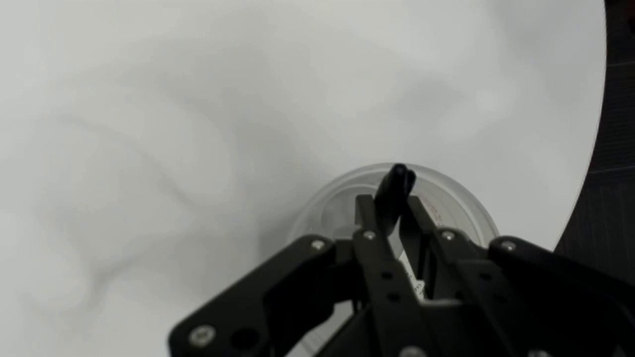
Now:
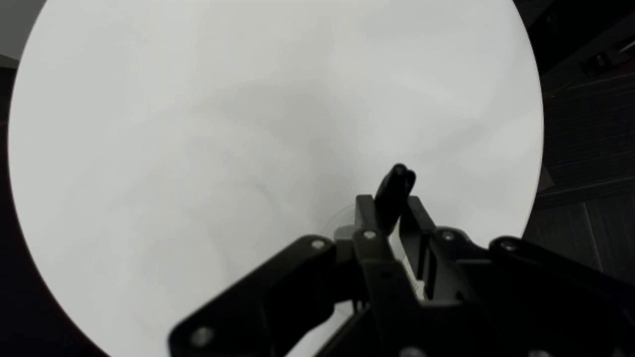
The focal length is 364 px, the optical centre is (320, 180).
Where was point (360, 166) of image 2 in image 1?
[349, 126]
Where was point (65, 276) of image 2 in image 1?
out of view
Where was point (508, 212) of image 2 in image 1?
[546, 207]
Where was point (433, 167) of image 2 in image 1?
[453, 137]
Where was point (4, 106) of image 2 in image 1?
out of view
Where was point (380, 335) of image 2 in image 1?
on the gripper
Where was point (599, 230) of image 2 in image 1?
hidden
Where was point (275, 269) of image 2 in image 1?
on the gripper
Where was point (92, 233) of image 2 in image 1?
out of view
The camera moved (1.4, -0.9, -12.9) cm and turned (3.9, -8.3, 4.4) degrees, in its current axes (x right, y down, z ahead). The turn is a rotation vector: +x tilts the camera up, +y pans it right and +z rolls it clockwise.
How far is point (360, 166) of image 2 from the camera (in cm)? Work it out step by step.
In image 1: (349, 126)
Lens distortion: small
Without the rotation = (349, 126) rotated by (-3.9, 8.3, -4.4) degrees = (399, 146)
Parallax in x = 399 - 360 = 39 px
Pixels from centre = 399 - 320 = 79 px
Depth = (focal length * move right - pixels from centre * move ahead) / parallax = (364 * 1.4 - 79 * (-12.9)) / 39 = (509.6 - (-1019.1)) / 39 = 1528.7 / 39 = 39.2 cm
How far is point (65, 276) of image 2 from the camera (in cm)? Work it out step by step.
In image 1: out of view, so can't triangulate
Depth by eye ~ 41.7 cm
